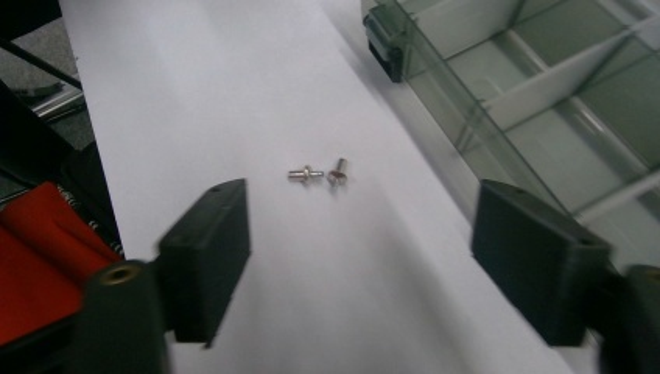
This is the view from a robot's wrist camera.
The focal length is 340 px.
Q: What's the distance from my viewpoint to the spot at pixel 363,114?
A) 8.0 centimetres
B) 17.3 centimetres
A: B)
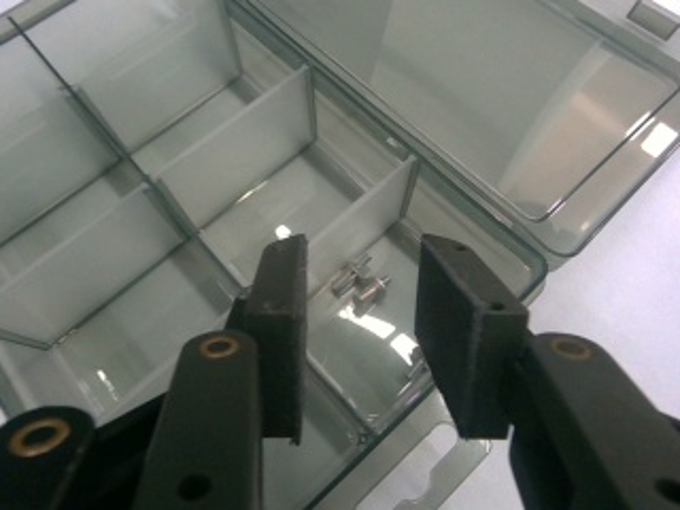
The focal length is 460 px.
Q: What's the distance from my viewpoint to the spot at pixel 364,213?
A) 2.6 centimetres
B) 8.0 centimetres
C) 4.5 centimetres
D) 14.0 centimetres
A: D)
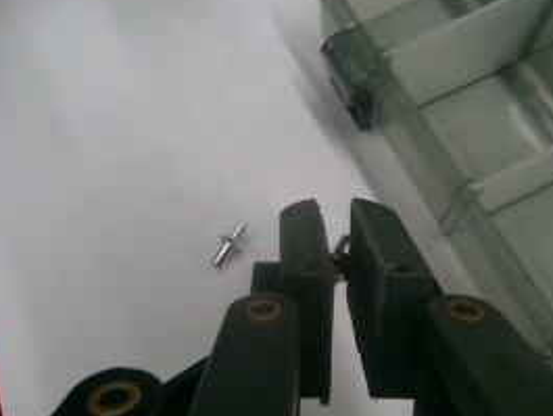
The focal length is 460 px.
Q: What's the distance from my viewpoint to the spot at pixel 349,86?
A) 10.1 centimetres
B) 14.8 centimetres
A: B)
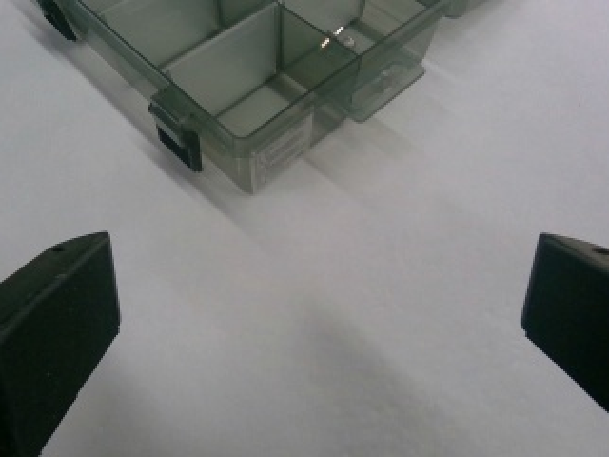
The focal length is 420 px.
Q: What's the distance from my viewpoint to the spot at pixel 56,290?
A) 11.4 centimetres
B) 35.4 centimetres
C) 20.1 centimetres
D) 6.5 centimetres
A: D)
